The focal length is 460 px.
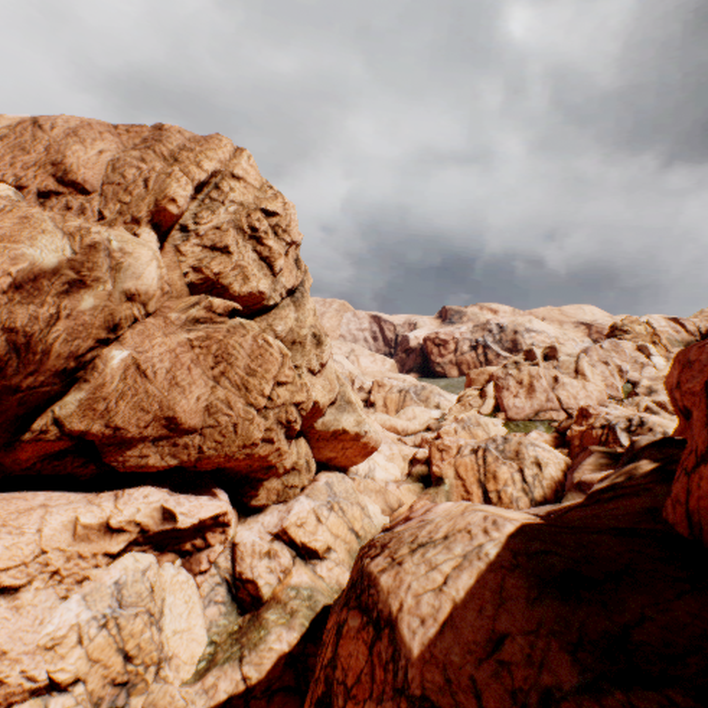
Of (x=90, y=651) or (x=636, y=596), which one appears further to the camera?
(x=90, y=651)

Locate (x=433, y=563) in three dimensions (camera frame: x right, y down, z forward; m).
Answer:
(2.08, 5.37, 12.26)

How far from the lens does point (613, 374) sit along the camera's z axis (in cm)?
5589

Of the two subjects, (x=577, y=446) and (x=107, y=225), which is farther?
(x=577, y=446)

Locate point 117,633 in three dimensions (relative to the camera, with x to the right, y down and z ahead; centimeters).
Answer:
(-1095, 1294, 2301)

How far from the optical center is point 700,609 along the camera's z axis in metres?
9.36

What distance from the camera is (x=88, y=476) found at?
85.3ft

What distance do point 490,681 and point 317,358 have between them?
2526 centimetres

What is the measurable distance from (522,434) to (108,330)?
4070 centimetres

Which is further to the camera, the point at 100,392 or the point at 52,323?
the point at 100,392

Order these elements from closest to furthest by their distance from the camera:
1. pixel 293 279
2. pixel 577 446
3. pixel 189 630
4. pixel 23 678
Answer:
pixel 23 678 < pixel 189 630 < pixel 293 279 < pixel 577 446

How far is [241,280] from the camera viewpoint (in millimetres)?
30941

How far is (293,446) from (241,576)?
8681 mm

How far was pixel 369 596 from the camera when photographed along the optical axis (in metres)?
12.8

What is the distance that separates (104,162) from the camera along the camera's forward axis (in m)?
28.8

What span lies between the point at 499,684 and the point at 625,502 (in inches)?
457

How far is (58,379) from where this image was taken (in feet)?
73.2

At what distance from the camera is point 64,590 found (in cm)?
2257

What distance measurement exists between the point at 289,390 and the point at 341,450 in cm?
900

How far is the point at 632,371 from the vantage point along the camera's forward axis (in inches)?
2268

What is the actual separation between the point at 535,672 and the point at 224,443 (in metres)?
21.1

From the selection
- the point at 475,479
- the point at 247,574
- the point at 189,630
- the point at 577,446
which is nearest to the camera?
the point at 189,630

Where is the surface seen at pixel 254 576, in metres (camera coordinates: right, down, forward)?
(-6.05, 13.57, 29.75)
